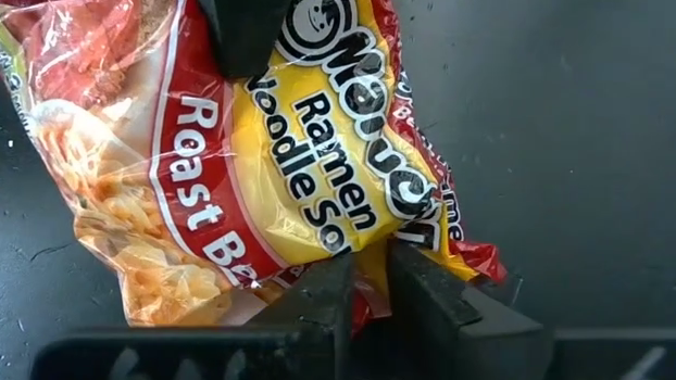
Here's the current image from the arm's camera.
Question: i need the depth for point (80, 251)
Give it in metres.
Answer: 0.130 m

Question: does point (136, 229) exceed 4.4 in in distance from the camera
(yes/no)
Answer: no

